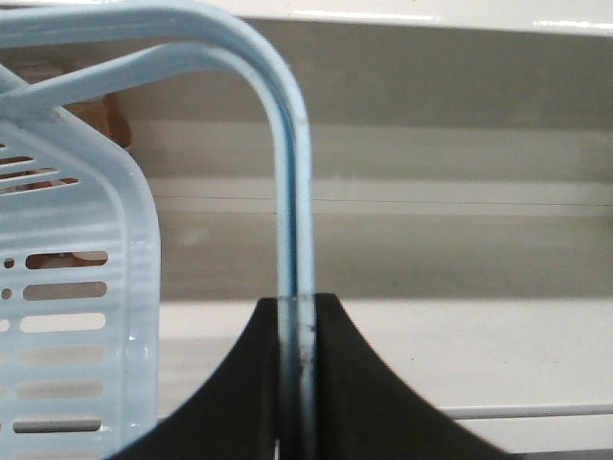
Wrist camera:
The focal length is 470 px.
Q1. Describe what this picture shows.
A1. A light blue slotted plastic basket is seen up close on the left, with a dark gripper at the bottom and pale, plain horizontal surfaces behind.

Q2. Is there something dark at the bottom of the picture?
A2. Yes

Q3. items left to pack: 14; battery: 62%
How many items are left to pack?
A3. 14 items

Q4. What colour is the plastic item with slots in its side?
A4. Light blue

Q5. How far is the light blue basket at column 67, row 316 from where the picture was taken? Say it as you would aloud.
A5. Two hundred forty-two millimetres.

